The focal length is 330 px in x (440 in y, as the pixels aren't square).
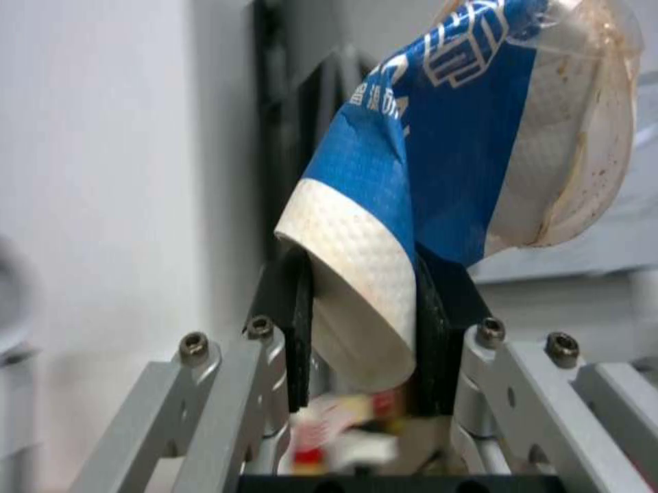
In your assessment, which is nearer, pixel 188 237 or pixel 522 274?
pixel 188 237

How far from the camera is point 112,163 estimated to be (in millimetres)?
558

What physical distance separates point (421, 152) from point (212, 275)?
65.4 cm

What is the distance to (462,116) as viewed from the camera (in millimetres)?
116

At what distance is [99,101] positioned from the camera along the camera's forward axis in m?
0.558

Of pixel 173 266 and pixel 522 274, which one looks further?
pixel 522 274

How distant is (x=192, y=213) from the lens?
650 mm

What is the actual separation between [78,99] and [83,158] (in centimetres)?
7.7

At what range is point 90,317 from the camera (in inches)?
22.65

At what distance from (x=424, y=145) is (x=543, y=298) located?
2.949 m

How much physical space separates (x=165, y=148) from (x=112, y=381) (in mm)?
320

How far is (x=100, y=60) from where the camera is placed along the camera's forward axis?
56.0cm

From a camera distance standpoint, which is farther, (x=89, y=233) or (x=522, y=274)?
(x=522, y=274)

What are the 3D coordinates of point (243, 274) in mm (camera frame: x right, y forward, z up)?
(-216, 840, -55)

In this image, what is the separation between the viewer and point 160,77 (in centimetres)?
58.3

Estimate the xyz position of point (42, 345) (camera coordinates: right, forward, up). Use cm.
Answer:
(-51.4, 59.0, -13.4)

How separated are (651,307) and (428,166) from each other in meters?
2.342

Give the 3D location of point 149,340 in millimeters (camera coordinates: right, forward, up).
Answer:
(-305, 562, -121)

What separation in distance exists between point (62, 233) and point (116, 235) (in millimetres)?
104

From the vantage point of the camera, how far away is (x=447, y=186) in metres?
0.126

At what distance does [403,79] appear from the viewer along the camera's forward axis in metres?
0.108
